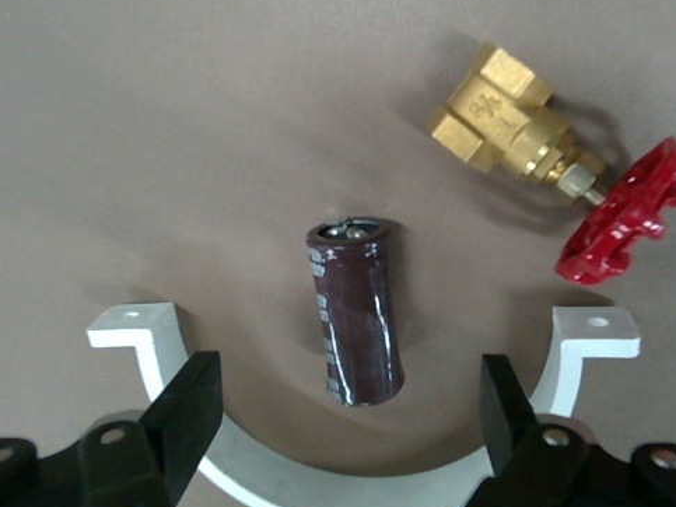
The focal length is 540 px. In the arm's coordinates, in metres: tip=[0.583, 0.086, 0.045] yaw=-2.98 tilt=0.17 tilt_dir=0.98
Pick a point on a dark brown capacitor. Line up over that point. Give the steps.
Dark brown capacitor: pixel (356, 310)
Where the gripper would land: (361, 352)
Offset right in the picture ≈ -0.001 m
Offset up in the picture ≈ 0.016 m
Picture right, in the arm's axes = (cos(yaw), sin(yaw)) = (cos(-2.98), sin(-2.98)) = (-0.987, -0.161)
Picture up, in the arm's axes = (-sin(yaw), cos(yaw)) = (0.161, -0.987)
Move = offset right * picture right + offset up * picture up = -0.001 * (-0.987, -0.161) + 0.016 * (0.161, -0.987) = (0.004, -0.016) m
New position = tip + move = (0.583, 0.086) + (0.004, -0.016) = (0.587, 0.070) m
Length of the move = sqrt(0.004^2 + (-0.016)^2) = 0.016 m
Lined up already (within 0.02 m)? 0.016 < 0.02, so yes
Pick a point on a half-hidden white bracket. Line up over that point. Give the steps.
Half-hidden white bracket: pixel (570, 371)
Where the gripper would land: (361, 352)
Offset right in the picture ≈ 0.070 m
Offset up in the picture ≈ -0.005 m
Picture right, in the arm's axes = (cos(yaw), sin(yaw)) = (cos(-2.98), sin(-2.98)) = (-0.987, -0.161)
Picture up, in the arm's axes = (-sin(yaw), cos(yaw)) = (0.161, -0.987)
Move = offset right * picture right + offset up * picture up = 0.070 * (-0.987, -0.161) + (-0.005) * (0.161, -0.987) = (-0.070, -0.006) m
New position = tip + move = (0.583, 0.086) + (-0.070, -0.006) = (0.513, 0.080) m
Length of the move = sqrt((-0.070)^2 + (-0.006)^2) = 0.070 m
Lined up already (within 0.02 m)? 0.070 >= 0.02, so no
